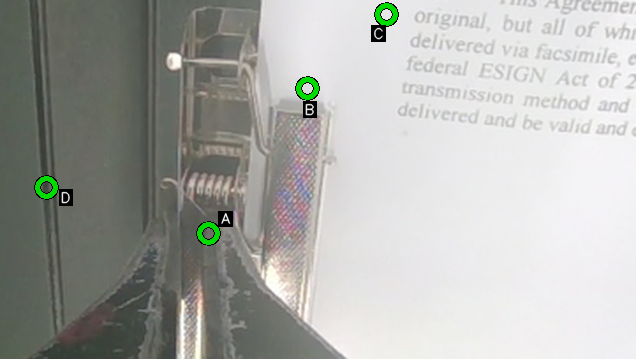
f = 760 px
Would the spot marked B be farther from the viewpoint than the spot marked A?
yes

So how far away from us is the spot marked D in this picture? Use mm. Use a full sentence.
The spot marked D lies at roughly 221 millimeters from the camera.

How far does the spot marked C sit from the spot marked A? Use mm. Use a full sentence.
The estimated distance from the spot marked C to the spot marked A is 80 millimeters.

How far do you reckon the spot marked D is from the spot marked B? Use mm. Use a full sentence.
The estimated distance from the spot marked B to the spot marked D is 88 millimeters.

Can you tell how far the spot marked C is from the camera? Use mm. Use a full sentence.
The camera sees the spot marked C at a depth of 185 millimeters.

